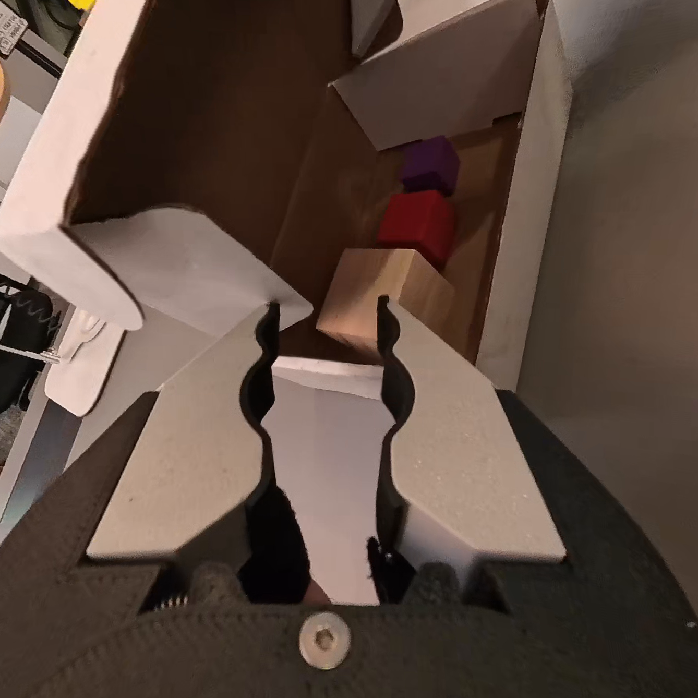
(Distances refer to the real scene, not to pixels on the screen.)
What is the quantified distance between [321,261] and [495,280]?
0.086 metres

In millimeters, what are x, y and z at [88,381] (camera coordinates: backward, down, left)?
(-411, 32, 264)

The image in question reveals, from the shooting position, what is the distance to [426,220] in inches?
7.27

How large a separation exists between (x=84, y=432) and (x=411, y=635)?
16.76 inches

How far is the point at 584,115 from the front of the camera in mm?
186

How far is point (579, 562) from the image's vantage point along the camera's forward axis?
0.063 m

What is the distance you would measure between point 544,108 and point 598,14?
85 millimetres

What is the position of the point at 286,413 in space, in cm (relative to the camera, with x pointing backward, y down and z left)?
(-23.5, 3.6, 3.6)

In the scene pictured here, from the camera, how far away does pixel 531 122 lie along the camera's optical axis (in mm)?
151

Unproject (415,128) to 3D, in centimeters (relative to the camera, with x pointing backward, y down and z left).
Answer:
(-21.8, -11.4, -3.4)

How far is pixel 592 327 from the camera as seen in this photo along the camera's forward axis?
6.18 inches

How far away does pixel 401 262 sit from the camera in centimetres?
16.6

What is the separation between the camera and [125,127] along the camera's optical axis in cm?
11.5

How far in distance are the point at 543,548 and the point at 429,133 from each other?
0.210m

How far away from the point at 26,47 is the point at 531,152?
2154 mm

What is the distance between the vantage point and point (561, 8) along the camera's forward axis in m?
0.212

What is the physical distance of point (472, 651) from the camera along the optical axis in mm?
49
